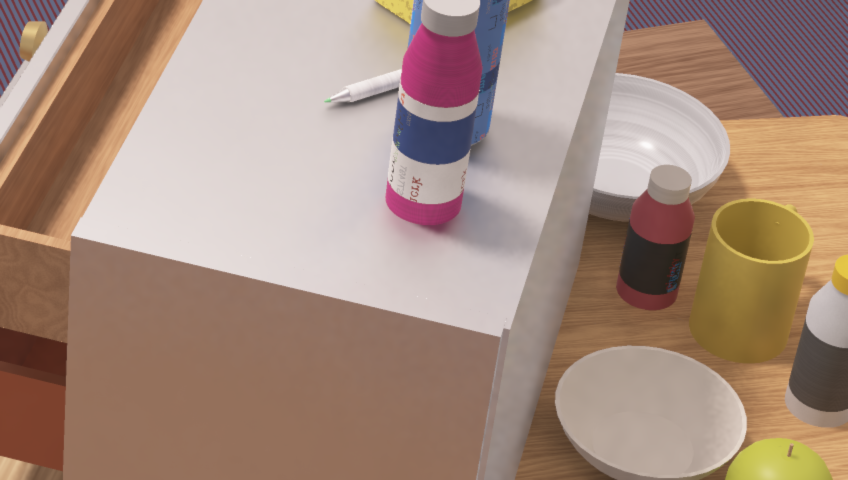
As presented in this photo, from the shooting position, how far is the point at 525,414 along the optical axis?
170.8 centimetres

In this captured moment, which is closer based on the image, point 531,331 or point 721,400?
point 531,331

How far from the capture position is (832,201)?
204.1cm

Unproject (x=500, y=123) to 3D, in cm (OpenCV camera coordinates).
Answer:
(4.5, -6.8, 152.4)

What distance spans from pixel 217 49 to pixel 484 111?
0.174 metres

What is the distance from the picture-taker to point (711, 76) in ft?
7.092

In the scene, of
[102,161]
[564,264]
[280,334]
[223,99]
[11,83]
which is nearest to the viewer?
[280,334]

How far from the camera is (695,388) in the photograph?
181.5cm

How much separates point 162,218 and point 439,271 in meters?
0.154

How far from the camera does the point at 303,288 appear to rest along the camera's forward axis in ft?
4.555

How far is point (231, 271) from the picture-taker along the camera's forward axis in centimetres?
139.3

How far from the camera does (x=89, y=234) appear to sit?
55.25 inches

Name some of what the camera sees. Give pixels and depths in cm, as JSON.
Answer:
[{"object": "mug", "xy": [750, 280], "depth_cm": 183.1}]

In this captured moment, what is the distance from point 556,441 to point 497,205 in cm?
36.8

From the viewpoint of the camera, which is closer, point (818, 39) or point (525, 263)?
point (525, 263)

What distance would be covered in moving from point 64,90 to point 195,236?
0.202 meters

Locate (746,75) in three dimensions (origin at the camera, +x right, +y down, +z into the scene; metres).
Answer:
(0.268, -0.137, 2.168)

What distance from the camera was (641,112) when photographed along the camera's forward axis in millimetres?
2056
